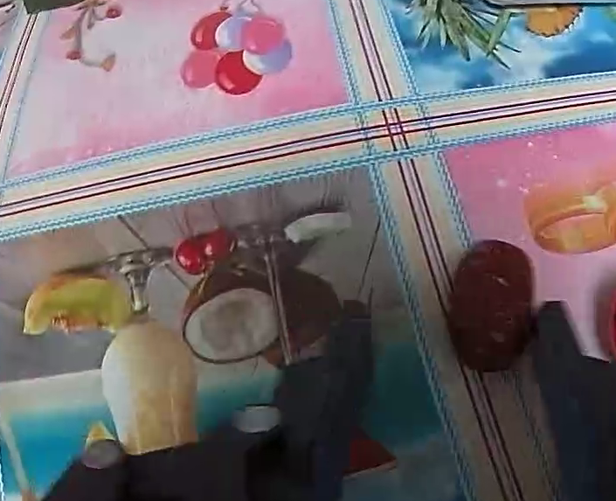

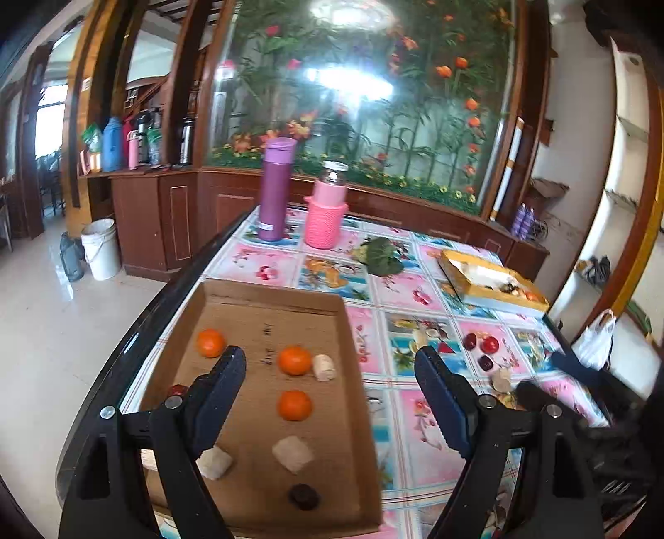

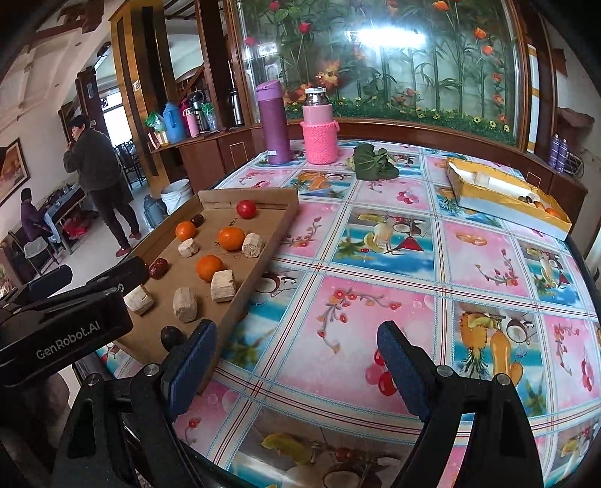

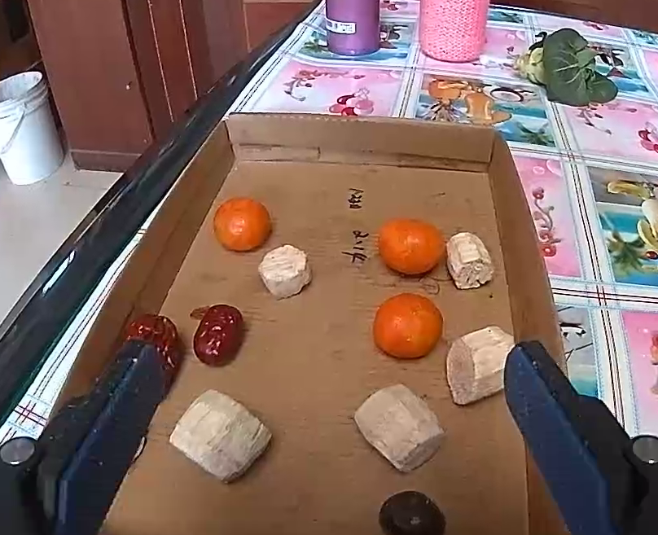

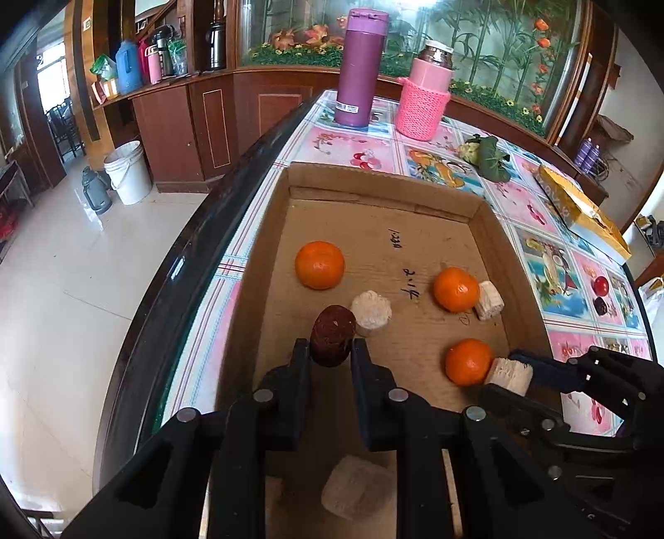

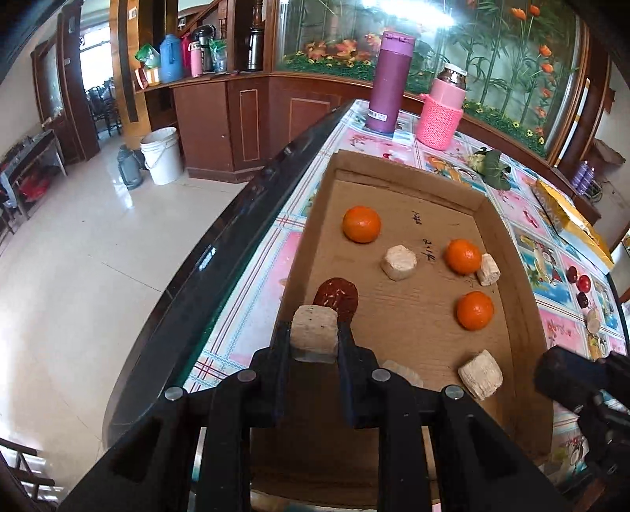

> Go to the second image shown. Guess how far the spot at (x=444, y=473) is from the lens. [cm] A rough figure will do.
19 cm.
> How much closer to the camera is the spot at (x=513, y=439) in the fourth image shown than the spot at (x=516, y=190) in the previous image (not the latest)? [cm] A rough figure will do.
13 cm.
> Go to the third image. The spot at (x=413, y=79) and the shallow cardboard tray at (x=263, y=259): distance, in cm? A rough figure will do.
139 cm.
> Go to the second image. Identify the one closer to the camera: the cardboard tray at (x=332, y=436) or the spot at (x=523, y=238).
The cardboard tray at (x=332, y=436).
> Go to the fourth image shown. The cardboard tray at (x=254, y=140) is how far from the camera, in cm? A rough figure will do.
36 cm.
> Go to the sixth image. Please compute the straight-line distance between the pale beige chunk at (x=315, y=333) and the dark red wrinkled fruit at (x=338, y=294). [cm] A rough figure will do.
5 cm.
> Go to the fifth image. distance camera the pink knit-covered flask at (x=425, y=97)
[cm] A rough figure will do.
31 cm.
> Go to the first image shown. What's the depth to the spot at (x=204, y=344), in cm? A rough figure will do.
14 cm.
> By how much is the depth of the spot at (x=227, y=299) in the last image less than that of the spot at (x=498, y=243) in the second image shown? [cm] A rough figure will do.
122 cm.
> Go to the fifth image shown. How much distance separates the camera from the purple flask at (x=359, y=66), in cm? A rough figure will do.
29 cm.
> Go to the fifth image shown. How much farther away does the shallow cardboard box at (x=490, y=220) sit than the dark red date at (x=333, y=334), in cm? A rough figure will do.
10 cm.
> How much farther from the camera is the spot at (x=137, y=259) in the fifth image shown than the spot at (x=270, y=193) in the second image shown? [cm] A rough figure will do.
56 cm.
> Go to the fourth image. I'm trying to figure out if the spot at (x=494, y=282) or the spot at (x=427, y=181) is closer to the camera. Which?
The spot at (x=494, y=282).
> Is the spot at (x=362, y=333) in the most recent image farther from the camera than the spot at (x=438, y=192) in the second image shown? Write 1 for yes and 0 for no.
0
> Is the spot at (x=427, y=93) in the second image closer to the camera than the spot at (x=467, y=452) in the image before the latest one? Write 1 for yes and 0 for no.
0
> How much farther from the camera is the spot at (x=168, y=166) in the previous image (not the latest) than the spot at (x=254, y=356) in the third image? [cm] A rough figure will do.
101 cm.
